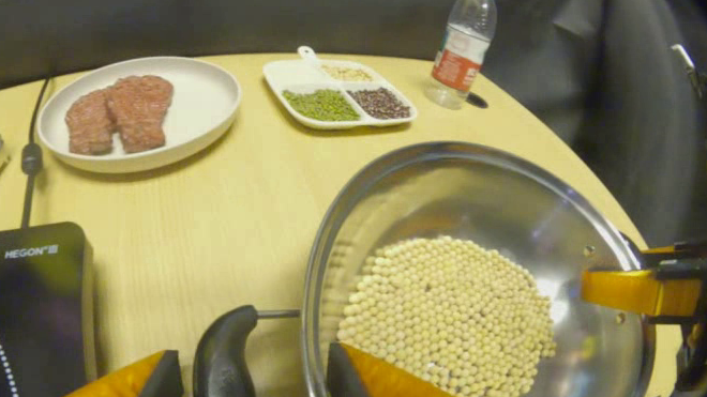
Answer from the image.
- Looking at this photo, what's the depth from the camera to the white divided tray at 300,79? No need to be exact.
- 391 millimeters
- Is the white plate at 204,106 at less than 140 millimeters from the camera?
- no
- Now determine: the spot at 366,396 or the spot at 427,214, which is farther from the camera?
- the spot at 427,214
